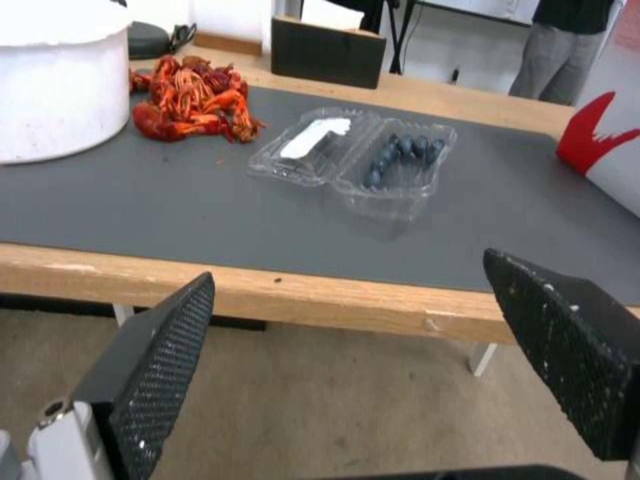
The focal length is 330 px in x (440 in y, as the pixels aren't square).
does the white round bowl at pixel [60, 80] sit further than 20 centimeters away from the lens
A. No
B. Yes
B.
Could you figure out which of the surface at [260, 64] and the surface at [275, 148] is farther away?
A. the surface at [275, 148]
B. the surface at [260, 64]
B.
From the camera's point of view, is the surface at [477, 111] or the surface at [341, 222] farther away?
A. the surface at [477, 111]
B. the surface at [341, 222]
A.
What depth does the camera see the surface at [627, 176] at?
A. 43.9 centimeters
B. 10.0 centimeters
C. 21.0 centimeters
A.
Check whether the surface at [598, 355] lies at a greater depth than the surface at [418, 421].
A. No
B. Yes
A.
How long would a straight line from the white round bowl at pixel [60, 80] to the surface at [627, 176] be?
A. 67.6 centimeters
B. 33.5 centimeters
A.
